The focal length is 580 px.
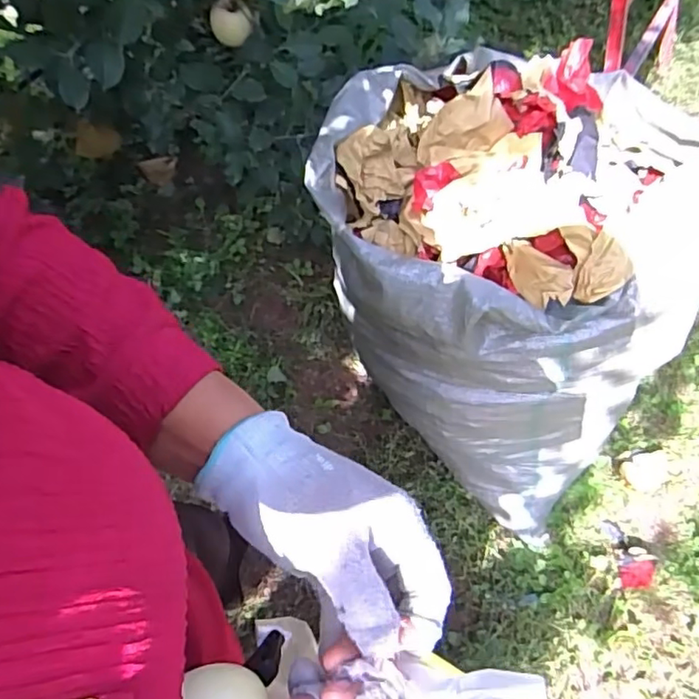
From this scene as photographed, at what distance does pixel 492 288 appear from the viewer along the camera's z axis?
75.9 cm

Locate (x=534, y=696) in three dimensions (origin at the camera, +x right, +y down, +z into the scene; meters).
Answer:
(0.079, 0.148, 0.239)

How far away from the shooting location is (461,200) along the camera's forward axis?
2.628 feet

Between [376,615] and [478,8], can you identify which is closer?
[376,615]

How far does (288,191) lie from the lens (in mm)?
1598

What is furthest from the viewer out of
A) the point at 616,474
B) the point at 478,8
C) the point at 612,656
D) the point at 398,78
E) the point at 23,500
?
the point at 478,8

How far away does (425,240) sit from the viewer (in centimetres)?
85.2

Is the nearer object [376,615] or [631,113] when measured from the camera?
[376,615]

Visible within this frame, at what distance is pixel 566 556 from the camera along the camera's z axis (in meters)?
1.28

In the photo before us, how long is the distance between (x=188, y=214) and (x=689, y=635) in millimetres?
1697

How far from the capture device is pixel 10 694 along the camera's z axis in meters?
0.16

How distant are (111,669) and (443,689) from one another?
13.9 cm

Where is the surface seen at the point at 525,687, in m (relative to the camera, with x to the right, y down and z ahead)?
(0.075, 0.144, 0.239)

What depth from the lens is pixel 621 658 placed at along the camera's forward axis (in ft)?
3.86

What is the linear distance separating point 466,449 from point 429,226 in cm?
52.0

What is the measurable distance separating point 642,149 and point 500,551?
0.89m

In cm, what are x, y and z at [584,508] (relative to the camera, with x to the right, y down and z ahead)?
(56.0, 37.7, 134.2)

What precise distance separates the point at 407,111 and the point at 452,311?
42.5 cm

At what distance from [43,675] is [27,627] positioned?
1.5cm

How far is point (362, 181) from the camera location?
33.42 inches

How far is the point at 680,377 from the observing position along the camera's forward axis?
152.4 centimetres

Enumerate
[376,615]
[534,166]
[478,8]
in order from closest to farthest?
[376,615]
[534,166]
[478,8]
